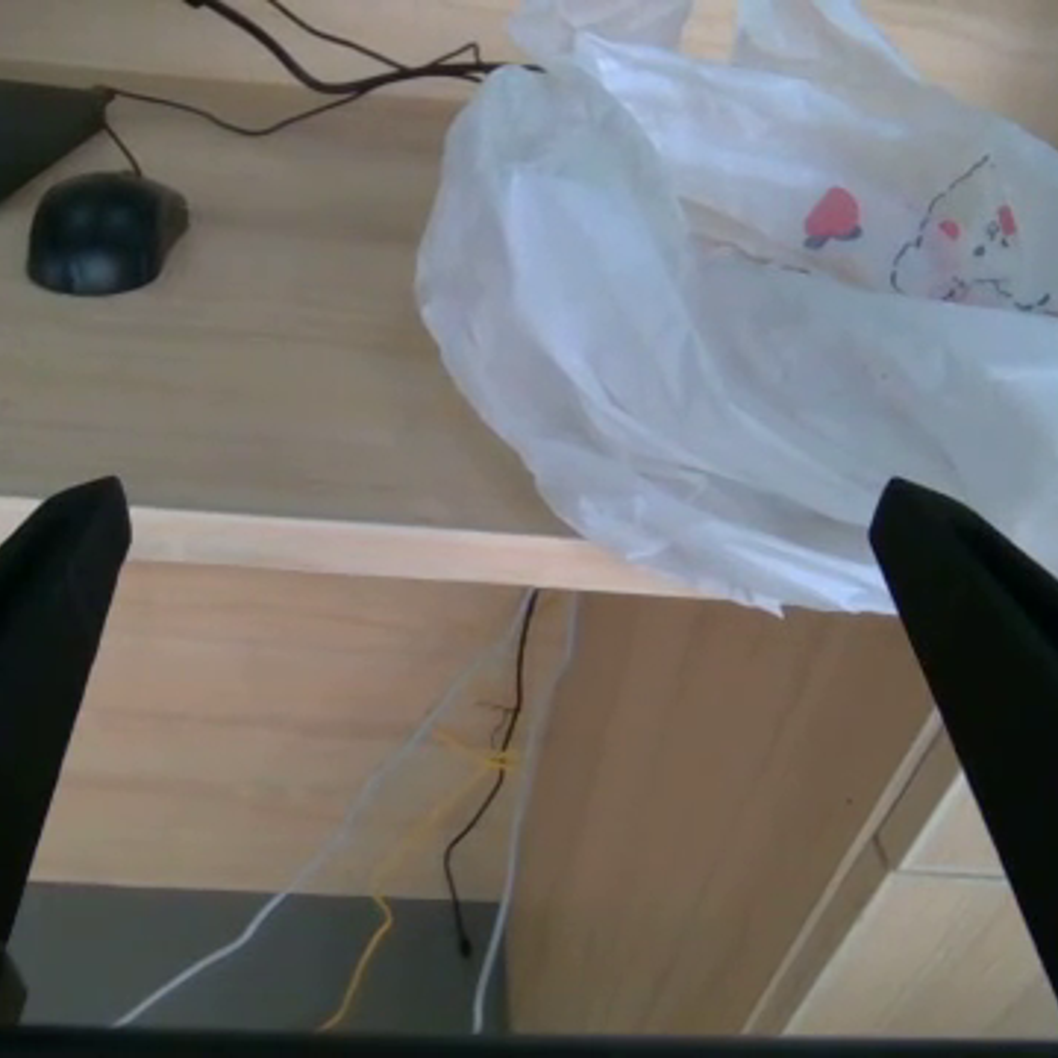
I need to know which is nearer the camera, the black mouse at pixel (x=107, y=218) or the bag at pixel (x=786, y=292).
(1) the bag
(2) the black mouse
(1) the bag
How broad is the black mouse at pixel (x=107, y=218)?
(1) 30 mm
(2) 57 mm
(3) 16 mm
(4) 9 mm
(2) 57 mm
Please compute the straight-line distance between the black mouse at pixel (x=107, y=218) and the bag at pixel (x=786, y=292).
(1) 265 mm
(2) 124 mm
(1) 265 mm
